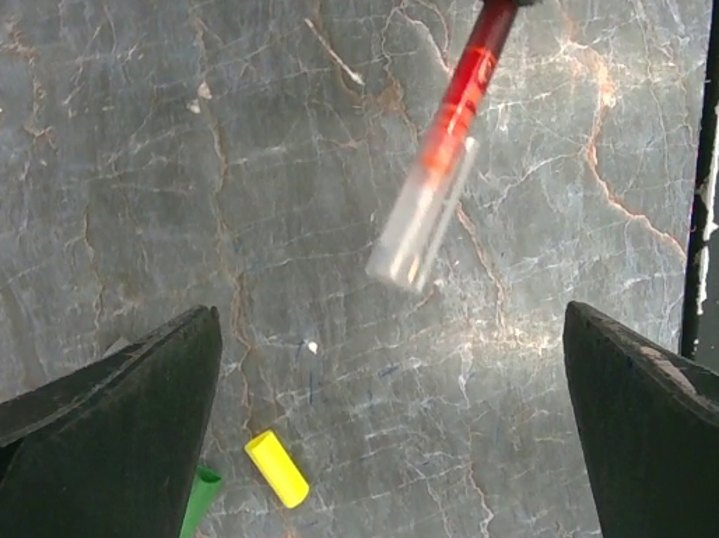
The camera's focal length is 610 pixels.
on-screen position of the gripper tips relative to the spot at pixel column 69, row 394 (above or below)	above
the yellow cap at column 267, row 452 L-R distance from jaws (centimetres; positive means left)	+5.0
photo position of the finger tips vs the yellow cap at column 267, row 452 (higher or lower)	higher
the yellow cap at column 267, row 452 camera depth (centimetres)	24.2
